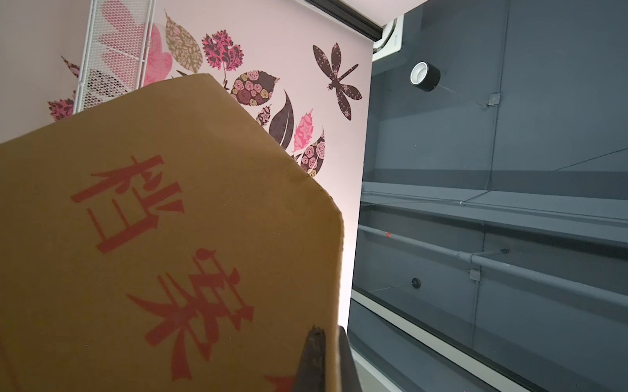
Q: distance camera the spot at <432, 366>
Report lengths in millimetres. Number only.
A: 2285
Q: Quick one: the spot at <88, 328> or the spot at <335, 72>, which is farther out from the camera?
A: spot at <335, 72>
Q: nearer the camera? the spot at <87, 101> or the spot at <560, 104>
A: spot at <87, 101>
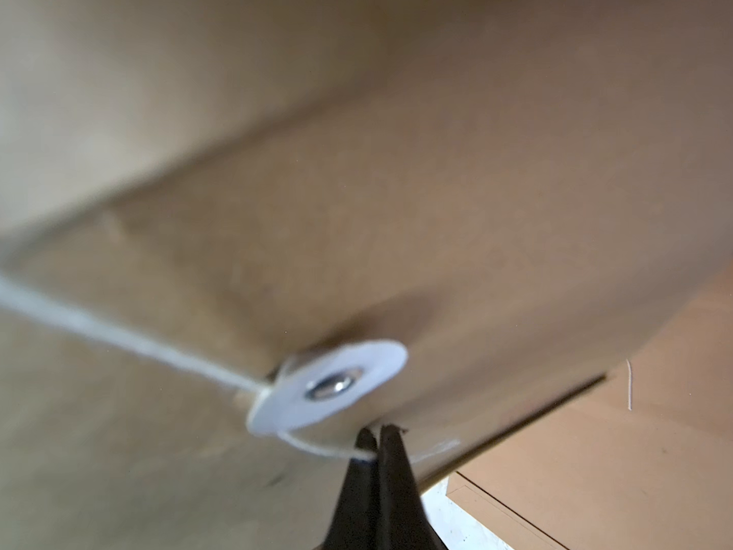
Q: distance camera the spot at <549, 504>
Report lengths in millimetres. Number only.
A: 327
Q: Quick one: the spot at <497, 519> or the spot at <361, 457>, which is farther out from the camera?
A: spot at <497, 519>
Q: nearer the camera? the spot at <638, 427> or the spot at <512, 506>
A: spot at <638, 427>
